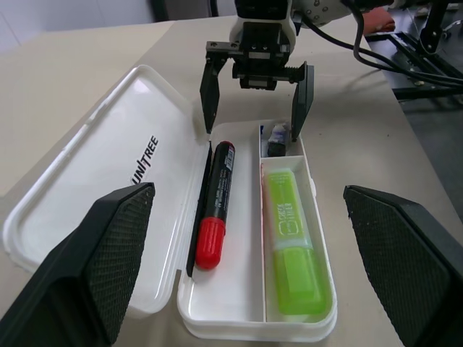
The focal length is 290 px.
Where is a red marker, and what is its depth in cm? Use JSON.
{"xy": [211, 236], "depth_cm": 19.1}
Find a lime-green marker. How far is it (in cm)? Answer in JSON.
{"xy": [301, 296], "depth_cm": 15.5}
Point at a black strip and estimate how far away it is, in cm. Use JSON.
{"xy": [201, 200], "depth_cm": 22.2}
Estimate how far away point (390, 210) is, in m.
0.075
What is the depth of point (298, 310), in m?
0.157
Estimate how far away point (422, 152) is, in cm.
25.8
